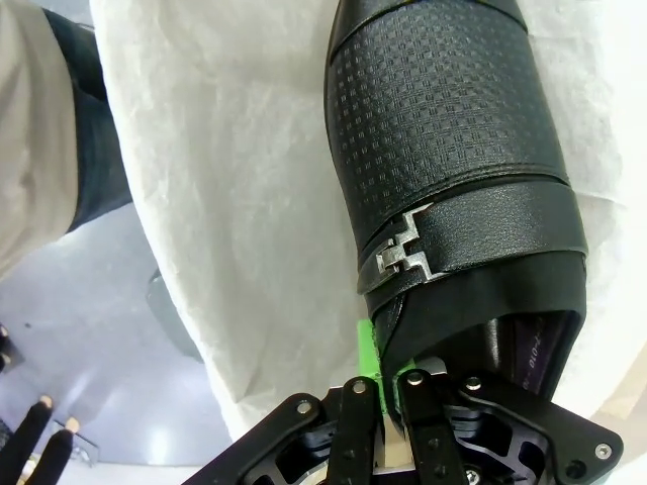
(1) Give me the depth of the spot at pixel 77,298.
A: 213.4 centimetres B: 132.8 centimetres C: 342.8 centimetres D: 550.8 centimetres
Solution: B: 132.8 centimetres
(2) Does the spot at pixel 196,433 sit beyond the 100 centimetres mark from the camera?
A: No B: Yes
Solution: B: Yes
(3) From this vantage point, how far off is the spot at pixel 542,333?
A: 25.0 centimetres B: 11.7 centimetres
Solution: B: 11.7 centimetres
(4) How far off is the spot at pixel 182,24 from whoever took this picture?
A: 14.3 centimetres B: 5.3 centimetres C: 3.2 centimetres D: 8.7 centimetres
Solution: A: 14.3 centimetres
(5) Is the spot at pixel 435,461 set back farther from the camera than the spot at pixel 133,319?
A: Yes B: No
Solution: B: No
